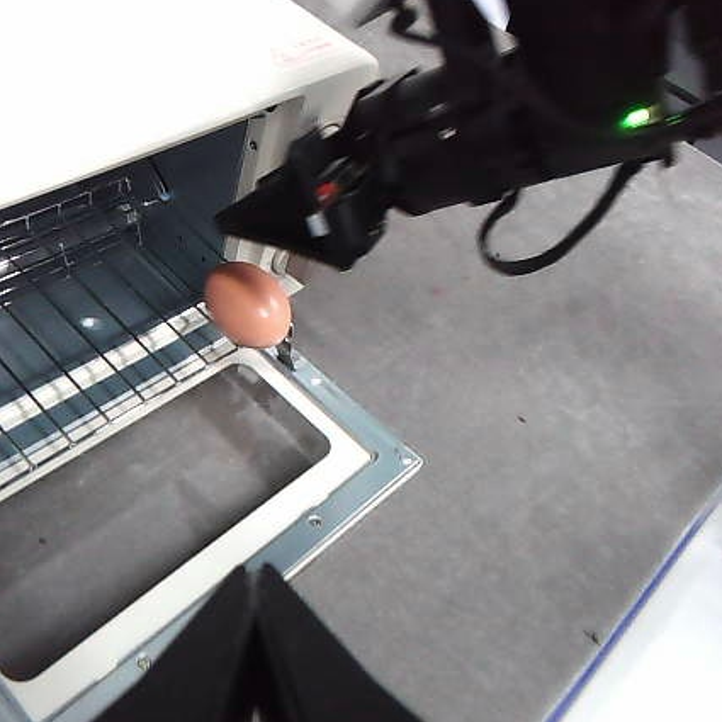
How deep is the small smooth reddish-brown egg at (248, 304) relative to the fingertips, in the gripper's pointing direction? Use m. 0.301 m
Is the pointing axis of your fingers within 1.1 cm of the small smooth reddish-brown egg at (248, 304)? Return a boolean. false
